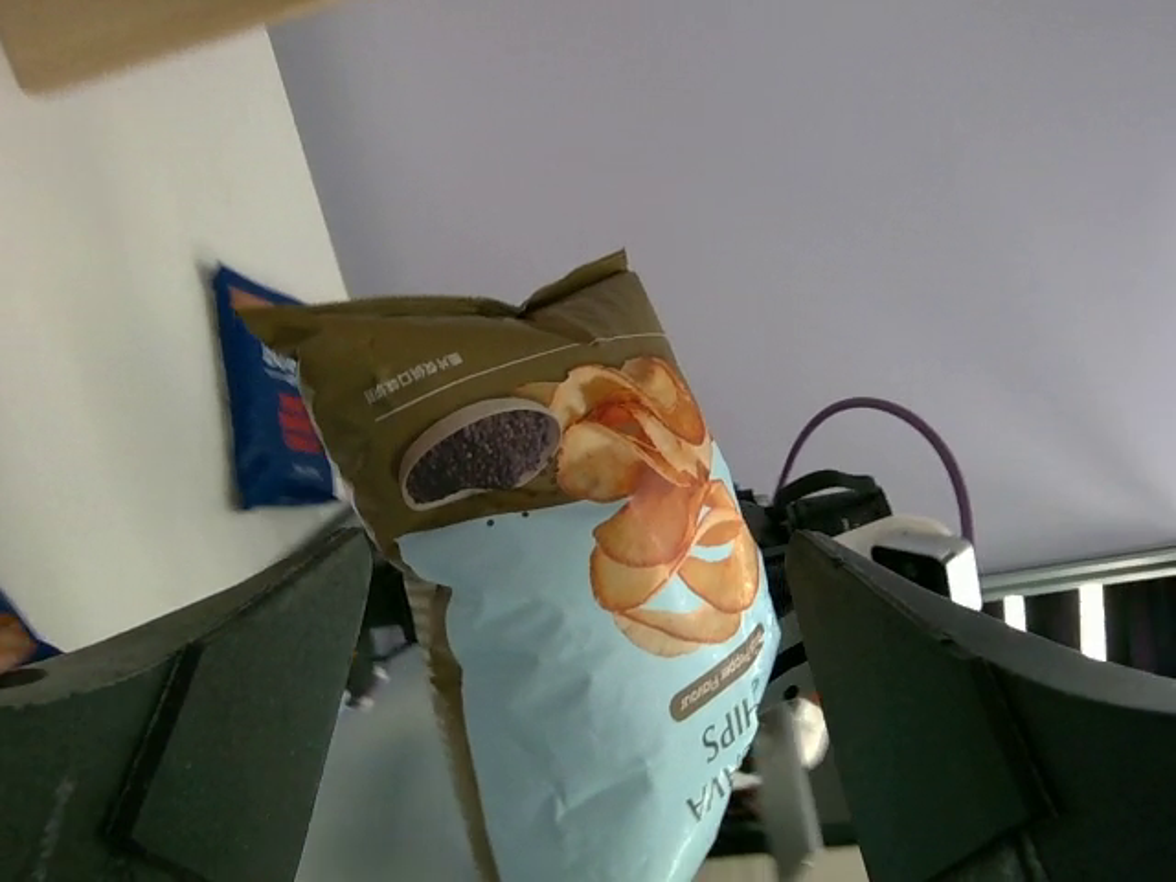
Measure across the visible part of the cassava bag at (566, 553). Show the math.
Physical span ≈ 11.8 cm
Edges: (418, 617), (731, 483)
Span in pixels = √((731 − 418)² + (617 − 483)²) = 340 px
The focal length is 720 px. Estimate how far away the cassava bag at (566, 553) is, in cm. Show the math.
Depth = focal length × physical span / span in pixels = 720 × 11.8 / 340 = 25.0 cm
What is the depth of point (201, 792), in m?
0.08
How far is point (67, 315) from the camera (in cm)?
43.1
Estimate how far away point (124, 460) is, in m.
0.45
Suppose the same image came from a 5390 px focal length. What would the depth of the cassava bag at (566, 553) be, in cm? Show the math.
Depth = focal length × physical span / span in pixels = 5390 × 11.8 / 340 = 187.1 cm
